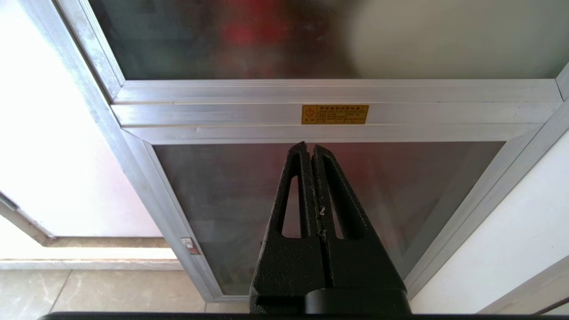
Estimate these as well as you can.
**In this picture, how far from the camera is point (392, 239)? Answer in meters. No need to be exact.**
0.62 m

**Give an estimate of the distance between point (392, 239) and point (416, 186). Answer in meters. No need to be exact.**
0.19 m

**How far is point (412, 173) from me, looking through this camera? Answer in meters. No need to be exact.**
0.46 m

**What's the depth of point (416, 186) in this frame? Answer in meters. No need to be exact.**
0.48 m

